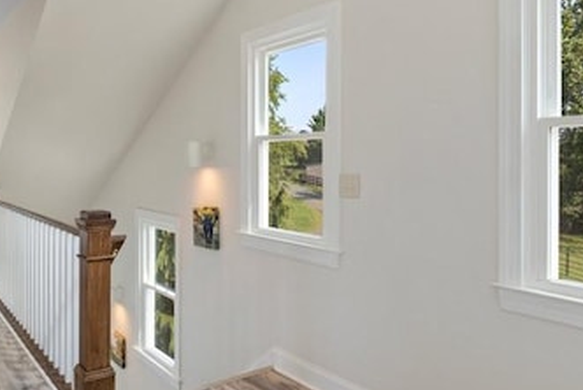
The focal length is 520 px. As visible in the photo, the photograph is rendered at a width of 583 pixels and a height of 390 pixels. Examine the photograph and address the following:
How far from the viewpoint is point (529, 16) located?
2025mm

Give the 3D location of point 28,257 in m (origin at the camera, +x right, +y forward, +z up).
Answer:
(-1.87, 3.53, -0.44)

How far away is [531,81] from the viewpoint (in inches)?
80.3

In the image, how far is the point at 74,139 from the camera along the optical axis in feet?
14.4

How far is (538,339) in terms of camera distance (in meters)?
2.07

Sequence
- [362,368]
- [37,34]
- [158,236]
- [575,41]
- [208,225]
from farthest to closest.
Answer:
[158,236], [208,225], [37,34], [362,368], [575,41]

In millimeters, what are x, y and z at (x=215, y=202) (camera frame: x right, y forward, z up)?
(-562, 3725, -52)

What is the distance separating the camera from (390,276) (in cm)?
255

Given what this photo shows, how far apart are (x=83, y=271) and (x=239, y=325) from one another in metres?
1.35

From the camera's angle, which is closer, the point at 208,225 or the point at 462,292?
the point at 462,292

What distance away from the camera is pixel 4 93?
13.0 ft

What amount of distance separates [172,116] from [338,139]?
6.22 feet

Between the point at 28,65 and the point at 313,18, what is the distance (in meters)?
2.01

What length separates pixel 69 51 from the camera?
3429 millimetres

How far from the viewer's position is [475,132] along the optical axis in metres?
2.20

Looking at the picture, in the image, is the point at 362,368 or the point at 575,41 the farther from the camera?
the point at 362,368

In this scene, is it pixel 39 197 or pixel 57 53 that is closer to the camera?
pixel 57 53

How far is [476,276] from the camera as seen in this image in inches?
87.7

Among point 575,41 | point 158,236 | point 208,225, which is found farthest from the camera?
point 158,236

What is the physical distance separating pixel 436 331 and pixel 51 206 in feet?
13.8

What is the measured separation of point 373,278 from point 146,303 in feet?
9.35

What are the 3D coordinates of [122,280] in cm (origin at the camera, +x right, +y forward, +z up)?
(-171, 513, -85)

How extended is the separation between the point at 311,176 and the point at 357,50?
2.68ft
